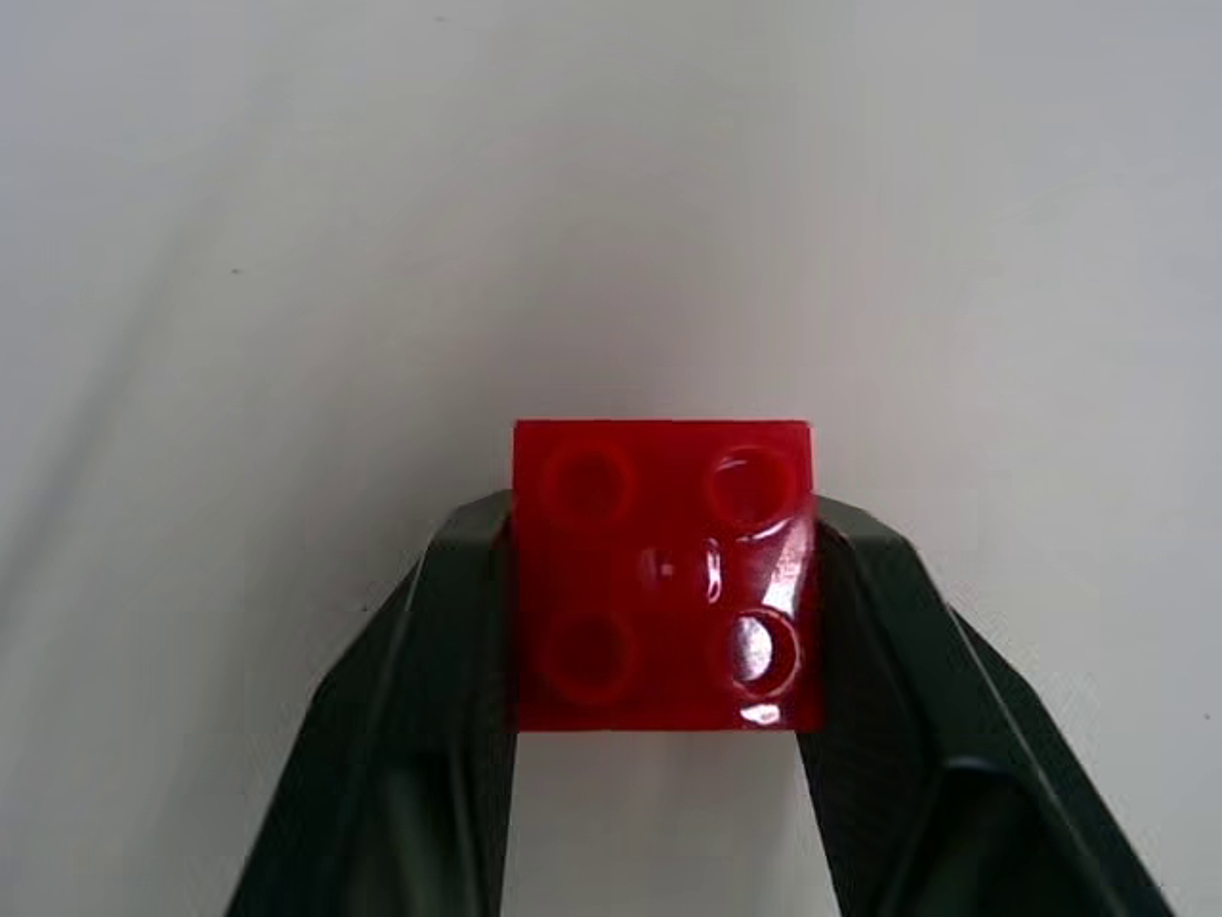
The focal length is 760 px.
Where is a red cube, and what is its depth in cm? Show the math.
Position in the image: (661, 572)
Edges: (665, 421), (665, 728)
Span in the image = 728 - 421 = 307 px
Real span ~ 3.1 cm
Distance from the camera = focal length * real span / span in the image = 760 * 3.1 / 307 = 7.7 cm
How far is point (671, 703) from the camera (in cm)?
7.6
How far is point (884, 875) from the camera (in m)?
0.064
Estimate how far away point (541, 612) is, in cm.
7.8
